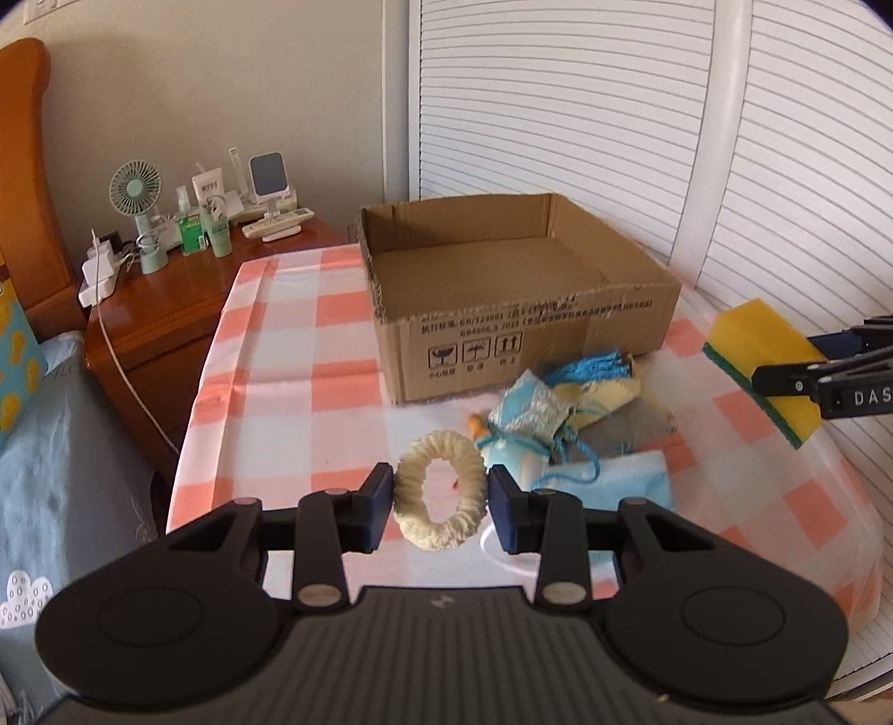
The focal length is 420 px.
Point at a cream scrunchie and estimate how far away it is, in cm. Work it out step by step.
Position in the image: (451, 446)
Edges: (439, 431), (439, 550)
Size in pixels = 550 - 431 = 119 px
Physical size ~ 3.9 cm
Distance from the camera = focal length * physical size / size in pixels = 420 * 3.9 / 119 = 13.8 cm
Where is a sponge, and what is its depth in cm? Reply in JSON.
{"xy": [748, 336], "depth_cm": 20.3}
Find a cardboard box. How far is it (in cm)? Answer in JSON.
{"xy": [488, 288], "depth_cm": 40.7}
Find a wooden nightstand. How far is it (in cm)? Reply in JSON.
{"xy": [162, 318], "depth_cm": 49.9}
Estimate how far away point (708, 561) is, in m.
0.061
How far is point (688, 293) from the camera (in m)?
0.445
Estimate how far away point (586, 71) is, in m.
0.501
